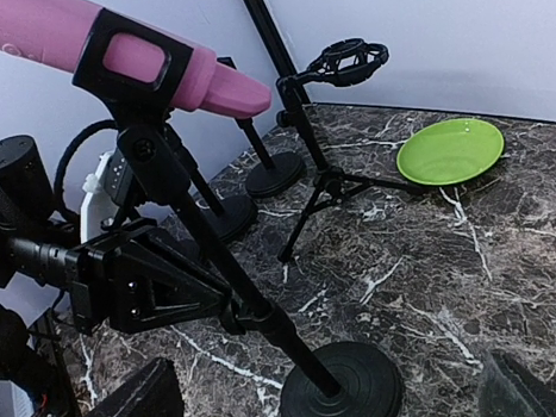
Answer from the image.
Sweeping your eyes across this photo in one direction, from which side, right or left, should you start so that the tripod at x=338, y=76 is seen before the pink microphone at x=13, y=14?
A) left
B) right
B
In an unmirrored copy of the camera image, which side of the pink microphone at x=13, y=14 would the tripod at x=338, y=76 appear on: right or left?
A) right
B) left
A
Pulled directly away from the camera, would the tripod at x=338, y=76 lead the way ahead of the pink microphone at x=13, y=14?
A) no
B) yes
B
